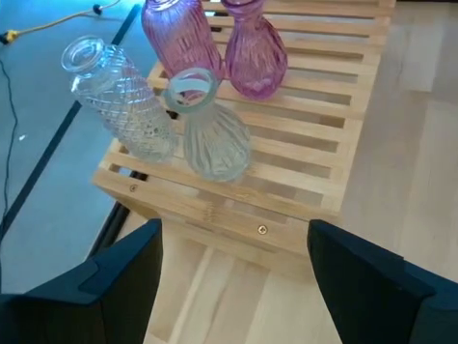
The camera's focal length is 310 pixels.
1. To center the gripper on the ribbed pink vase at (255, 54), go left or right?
right
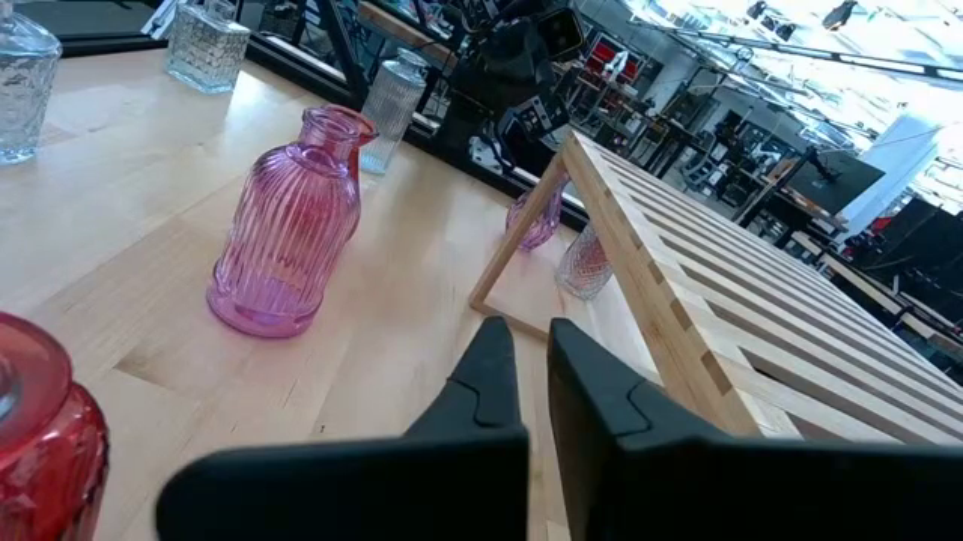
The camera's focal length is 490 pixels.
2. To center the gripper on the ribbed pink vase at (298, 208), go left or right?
left
